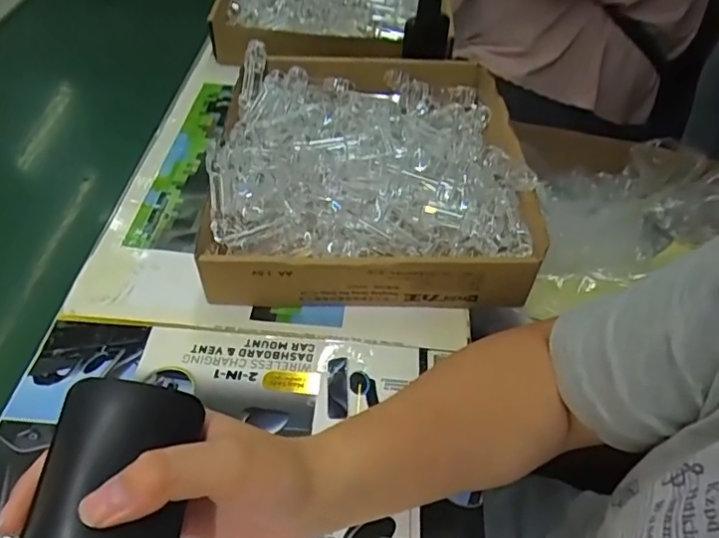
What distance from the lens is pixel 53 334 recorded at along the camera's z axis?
0.46m

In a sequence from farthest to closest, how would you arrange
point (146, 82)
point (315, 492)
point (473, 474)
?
1. point (146, 82)
2. point (473, 474)
3. point (315, 492)

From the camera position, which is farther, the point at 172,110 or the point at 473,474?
the point at 172,110

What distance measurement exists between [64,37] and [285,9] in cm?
75.0

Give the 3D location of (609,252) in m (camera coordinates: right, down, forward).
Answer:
(0.299, -0.020, 0.680)

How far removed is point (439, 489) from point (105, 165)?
1.43 metres

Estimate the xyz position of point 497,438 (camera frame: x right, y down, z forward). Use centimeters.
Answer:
(8.8, 10.8, 36.5)

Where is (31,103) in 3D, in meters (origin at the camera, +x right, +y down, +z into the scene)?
(-0.764, -0.385, 1.329)

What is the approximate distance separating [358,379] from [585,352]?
0.551 feet

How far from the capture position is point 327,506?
0.28 meters

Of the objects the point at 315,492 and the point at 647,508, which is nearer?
the point at 315,492

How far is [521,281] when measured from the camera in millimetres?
460

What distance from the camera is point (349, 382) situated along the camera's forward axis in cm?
43.8

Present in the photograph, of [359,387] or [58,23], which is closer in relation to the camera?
[359,387]

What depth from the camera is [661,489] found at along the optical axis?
295 millimetres

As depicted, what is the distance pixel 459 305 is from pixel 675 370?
0.20 metres

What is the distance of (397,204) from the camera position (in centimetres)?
47.0

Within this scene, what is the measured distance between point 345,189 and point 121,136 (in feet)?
3.89

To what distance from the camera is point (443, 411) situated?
0.34m

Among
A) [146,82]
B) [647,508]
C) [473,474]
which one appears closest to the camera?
[647,508]

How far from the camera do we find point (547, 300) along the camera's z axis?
643mm

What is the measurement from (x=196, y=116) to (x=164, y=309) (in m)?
0.28

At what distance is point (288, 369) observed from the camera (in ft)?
1.46
